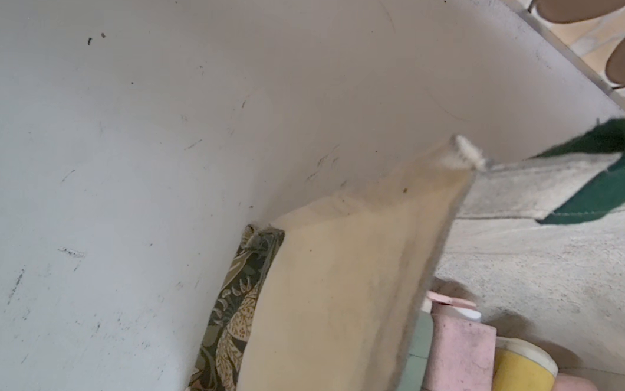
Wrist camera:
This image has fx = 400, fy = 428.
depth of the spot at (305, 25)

34.8 cm

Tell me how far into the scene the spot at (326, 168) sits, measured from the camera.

33.1 cm

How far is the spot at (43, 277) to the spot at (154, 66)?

14.9 cm

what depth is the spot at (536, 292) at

22.7 cm

